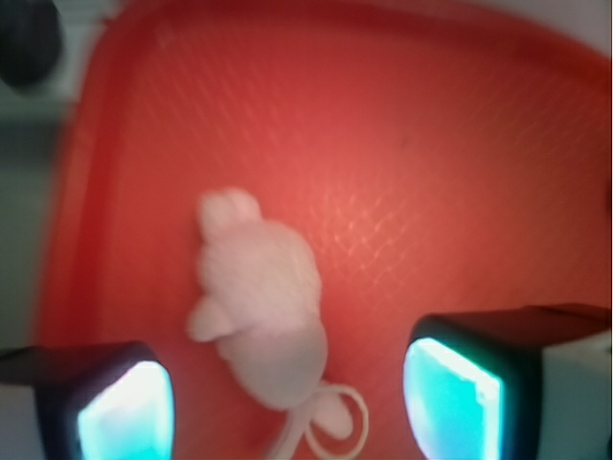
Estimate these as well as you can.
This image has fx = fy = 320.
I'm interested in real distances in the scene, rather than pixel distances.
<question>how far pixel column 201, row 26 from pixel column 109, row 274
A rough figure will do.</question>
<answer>12 cm</answer>
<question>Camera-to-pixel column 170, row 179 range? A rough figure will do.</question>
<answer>13 cm</answer>
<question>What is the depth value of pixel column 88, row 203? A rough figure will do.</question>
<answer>12 cm</answer>
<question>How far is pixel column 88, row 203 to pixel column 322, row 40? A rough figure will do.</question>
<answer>13 cm</answer>
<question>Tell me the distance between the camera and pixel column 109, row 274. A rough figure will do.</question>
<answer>13 cm</answer>
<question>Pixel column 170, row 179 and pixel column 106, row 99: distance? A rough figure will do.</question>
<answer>4 cm</answer>
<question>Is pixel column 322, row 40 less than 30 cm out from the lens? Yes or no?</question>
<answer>Yes</answer>
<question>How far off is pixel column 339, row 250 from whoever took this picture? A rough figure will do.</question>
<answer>14 cm</answer>
